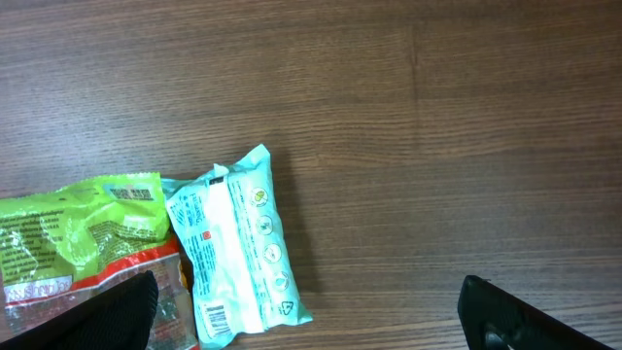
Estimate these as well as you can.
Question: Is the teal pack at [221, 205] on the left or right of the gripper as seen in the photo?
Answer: Left.

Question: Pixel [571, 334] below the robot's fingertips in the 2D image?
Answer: Yes.

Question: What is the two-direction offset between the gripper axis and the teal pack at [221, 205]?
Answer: Left 2.3 in, then down 1.3 in.

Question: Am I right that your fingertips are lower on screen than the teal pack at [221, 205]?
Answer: Yes.

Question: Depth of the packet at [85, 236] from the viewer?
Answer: Approx. 8.9 in.

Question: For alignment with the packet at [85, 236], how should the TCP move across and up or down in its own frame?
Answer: Left 6.4 in, then down 2.5 in.

